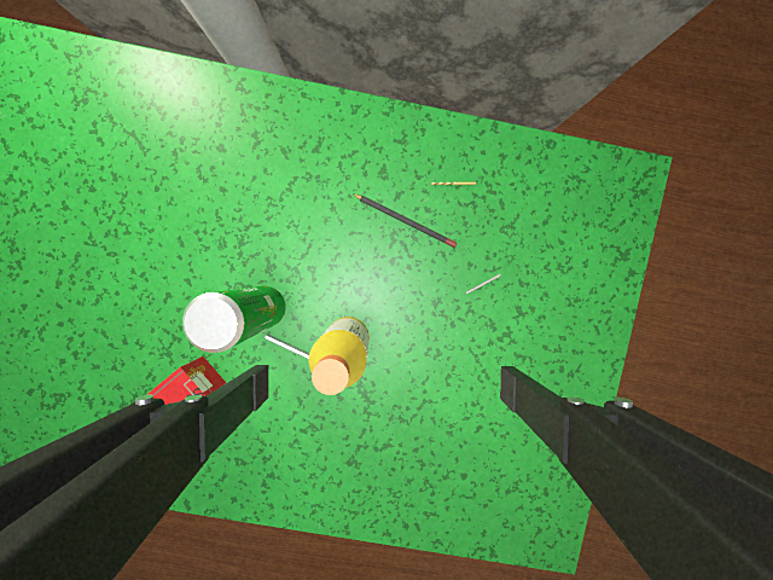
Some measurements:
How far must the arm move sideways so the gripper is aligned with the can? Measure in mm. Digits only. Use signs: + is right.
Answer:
-133
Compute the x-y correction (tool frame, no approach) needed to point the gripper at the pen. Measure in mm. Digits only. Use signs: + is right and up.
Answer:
(+27, +116)
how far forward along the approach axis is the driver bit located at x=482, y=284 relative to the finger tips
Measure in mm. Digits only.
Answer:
265
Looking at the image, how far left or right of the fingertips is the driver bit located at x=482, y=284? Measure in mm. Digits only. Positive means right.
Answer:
+125
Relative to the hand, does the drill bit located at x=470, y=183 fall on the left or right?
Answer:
right
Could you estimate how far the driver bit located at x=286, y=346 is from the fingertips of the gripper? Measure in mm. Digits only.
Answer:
289
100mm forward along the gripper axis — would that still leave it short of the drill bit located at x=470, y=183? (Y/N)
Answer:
Y.
